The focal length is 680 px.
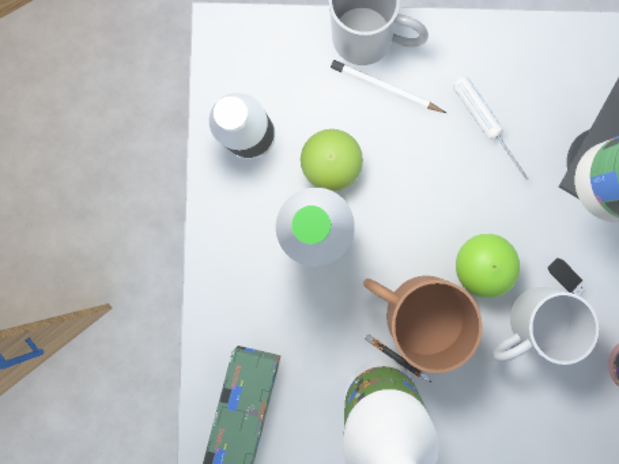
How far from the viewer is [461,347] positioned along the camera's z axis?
27.01 inches

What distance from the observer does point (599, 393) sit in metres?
0.725

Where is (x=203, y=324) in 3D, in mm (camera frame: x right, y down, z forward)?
(-110, 96, 752)

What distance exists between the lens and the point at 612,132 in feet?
1.963

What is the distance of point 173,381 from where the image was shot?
156.2 centimetres

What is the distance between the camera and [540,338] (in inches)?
28.58

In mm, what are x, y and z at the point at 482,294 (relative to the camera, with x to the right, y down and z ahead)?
(178, 65, 690)

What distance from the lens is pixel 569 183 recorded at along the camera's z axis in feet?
1.969

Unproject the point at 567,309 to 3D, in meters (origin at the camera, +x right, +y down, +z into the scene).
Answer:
(0.283, 0.086, 0.725)

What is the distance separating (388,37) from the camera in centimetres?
67.7

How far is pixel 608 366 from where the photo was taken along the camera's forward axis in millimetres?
723

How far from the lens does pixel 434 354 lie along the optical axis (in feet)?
2.389
